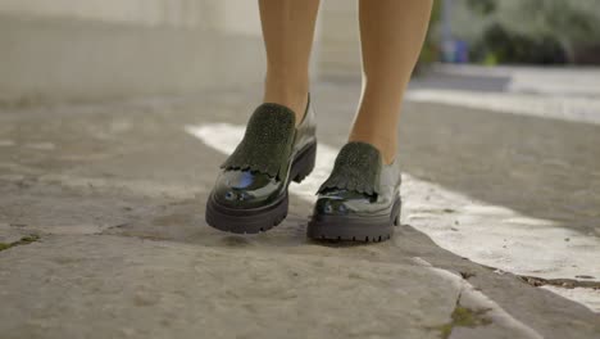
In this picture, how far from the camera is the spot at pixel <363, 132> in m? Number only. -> 1.5
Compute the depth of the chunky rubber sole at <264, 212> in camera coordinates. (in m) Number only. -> 1.4
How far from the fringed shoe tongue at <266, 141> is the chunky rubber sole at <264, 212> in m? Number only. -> 0.1
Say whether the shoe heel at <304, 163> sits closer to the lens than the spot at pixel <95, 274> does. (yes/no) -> No
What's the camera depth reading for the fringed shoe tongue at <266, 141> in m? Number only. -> 1.5
